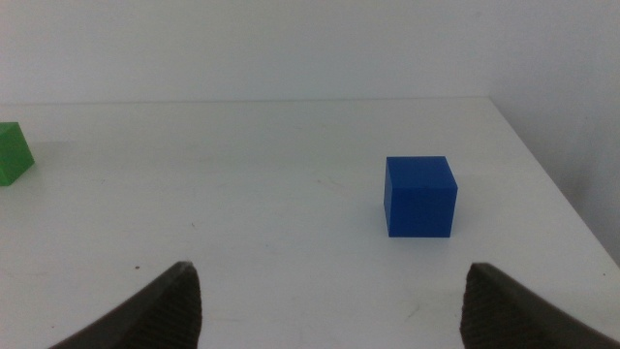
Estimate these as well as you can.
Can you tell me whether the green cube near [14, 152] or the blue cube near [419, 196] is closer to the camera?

blue cube

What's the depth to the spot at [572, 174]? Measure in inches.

26

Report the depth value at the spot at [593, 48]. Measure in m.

0.58

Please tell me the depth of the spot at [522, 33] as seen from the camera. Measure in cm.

57

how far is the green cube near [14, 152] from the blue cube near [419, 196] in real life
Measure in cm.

42

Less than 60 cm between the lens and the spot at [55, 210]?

Yes.

